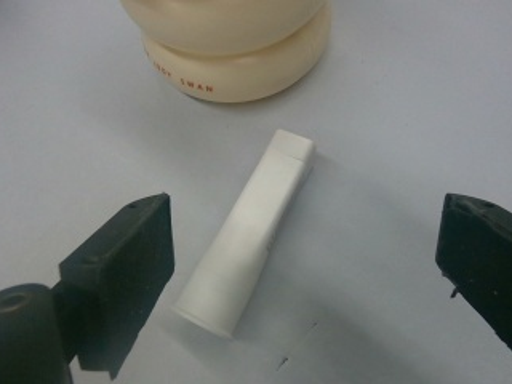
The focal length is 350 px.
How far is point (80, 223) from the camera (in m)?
0.17
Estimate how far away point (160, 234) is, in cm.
9.0
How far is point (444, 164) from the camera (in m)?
0.16
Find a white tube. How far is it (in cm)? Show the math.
Location: (248, 232)
Endpoints: (200, 325), (299, 136)
Span in the image = sqrt((299 - 200)**2 + (325 - 136)**2) = 213 px
Actual span ~ 8.5 cm
Distance from the camera = focal length * actual span / span in the image = 350 * 8.5 / 213 = 14.0 cm
